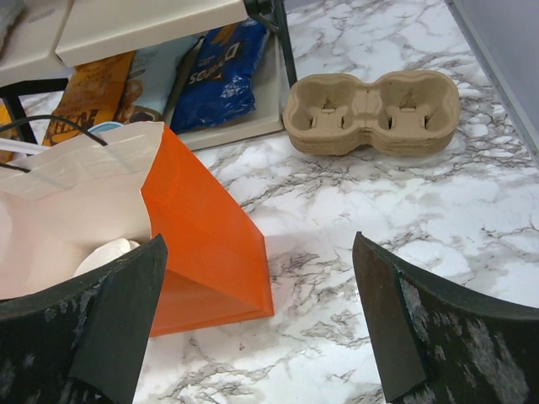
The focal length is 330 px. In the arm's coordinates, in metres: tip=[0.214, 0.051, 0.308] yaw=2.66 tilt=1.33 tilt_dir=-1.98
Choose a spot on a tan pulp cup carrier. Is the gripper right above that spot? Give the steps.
Tan pulp cup carrier: at (405, 114)
Spot straight below the gripper: (332, 320)
Offset right in the image ≈ 0.127 m
Offset up in the image ≈ 0.258 m
Image right, in the arm's axes = (cos(yaw), sin(yaw)) = (cos(2.66), sin(2.66)) = (-0.886, 0.463)
Image up, in the arm's axes = (-sin(yaw), cos(yaw)) = (-0.463, -0.886)
Move = offset right · image right + offset up · image up = 0.127 · (-0.886, 0.463) + 0.258 · (-0.463, -0.886) = (-0.232, -0.170) m
New position = tip + move = (0.214, 0.051) + (-0.232, -0.170) = (-0.018, -0.119) m
Length of the move = √((-0.232)² + (-0.170)²) = 0.288 m
Lined up (within 0.02 m)? 0.288 ≥ 0.02, so no
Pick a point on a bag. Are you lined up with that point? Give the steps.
Bag: at (87, 194)
Spot straight below the gripper: (332, 320)
Offset right in the image ≈ -0.207 m
Offset up in the image ≈ 0.102 m
Image right, in the arm's axes = (cos(yaw), sin(yaw)) = (cos(2.66), sin(2.66)) = (-0.886, 0.463)
Image up, in the arm's axes = (-sin(yaw), cos(yaw)) = (-0.463, -0.886)
Move = offset right · image right + offset up · image up = -0.207 · (-0.886, 0.463) + 0.102 · (-0.463, -0.886) = (0.136, -0.186) m
New position = tip + move = (0.214, 0.051) + (0.136, -0.186) = (0.350, -0.135) m
Length of the move = √(0.136² + (-0.186)²) = 0.230 m
Lined up (within 0.02 m)? 0.230 ≥ 0.02, so no
